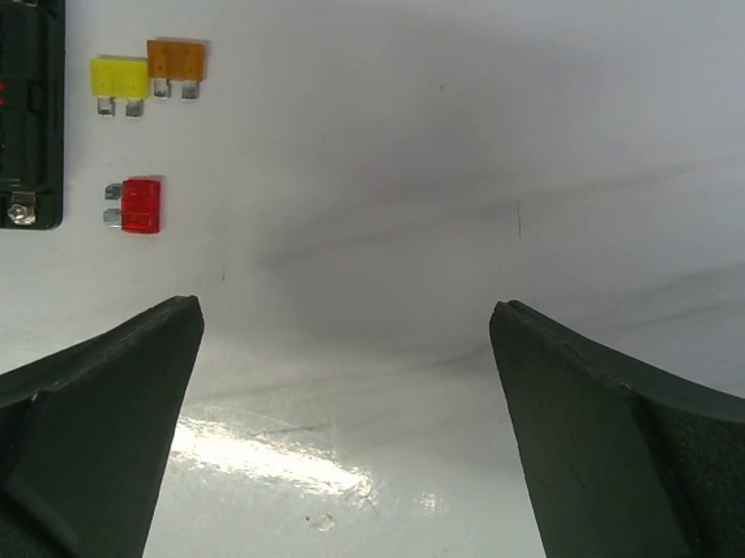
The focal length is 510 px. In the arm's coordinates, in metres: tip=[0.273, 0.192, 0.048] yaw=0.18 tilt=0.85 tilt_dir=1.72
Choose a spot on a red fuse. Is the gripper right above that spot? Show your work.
Red fuse: at (138, 193)
Going straight down, the gripper lands at: (337, 294)
Error right in the image ≈ -0.069 m
Error up in the image ≈ 0.037 m
Image right, in the arm's axes = (cos(yaw), sin(yaw)) = (cos(0.18), sin(0.18)) = (0.984, 0.179)
Image up, in the arm's axes = (-sin(yaw), cos(yaw)) = (-0.179, 0.984)
Move = error right · image right + error up · image up = -0.069 · (0.984, 0.179) + 0.037 · (-0.179, 0.984) = (-0.075, 0.024) m
New position = tip + move = (0.273, 0.192) + (-0.075, 0.024) = (0.198, 0.216) m
Distance to move = √((-0.075)² + 0.024²) = 0.079 m
Lined up (within 0.02 m)? 0.079 ≥ 0.02, so no
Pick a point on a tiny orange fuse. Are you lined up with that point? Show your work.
Tiny orange fuse: at (174, 59)
Going straight down, the gripper lands at: (337, 294)
Error right in the image ≈ -0.055 m
Error up in the image ≈ 0.082 m
Image right, in the arm's axes = (cos(yaw), sin(yaw)) = (cos(0.18), sin(0.18)) = (0.984, 0.179)
Image up, in the arm's axes = (-sin(yaw), cos(yaw)) = (-0.179, 0.984)
Move = error right · image right + error up · image up = -0.055 · (0.984, 0.179) + 0.082 · (-0.179, 0.984) = (-0.069, 0.071) m
New position = tip + move = (0.273, 0.192) + (-0.069, 0.071) = (0.204, 0.263) m
Distance to move = √((-0.069)² + 0.071²) = 0.099 m
Lined up (within 0.02 m)? 0.099 ≥ 0.02, so no
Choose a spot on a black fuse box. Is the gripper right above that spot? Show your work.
Black fuse box: at (0, 20)
Going straight down, the gripper lands at: (337, 294)
Error right in the image ≈ -0.103 m
Error up in the image ≈ 0.088 m
Image right, in the arm's axes = (cos(yaw), sin(yaw)) = (cos(0.18), sin(0.18)) = (0.984, 0.179)
Image up, in the arm's axes = (-sin(yaw), cos(yaw)) = (-0.179, 0.984)
Move = error right · image right + error up · image up = -0.103 · (0.984, 0.179) + 0.088 · (-0.179, 0.984) = (-0.117, 0.068) m
New position = tip + move = (0.273, 0.192) + (-0.117, 0.068) = (0.156, 0.260) m
Distance to move = √((-0.117)² + 0.068²) = 0.135 m
Lined up (within 0.02 m)? 0.135 ≥ 0.02, so no
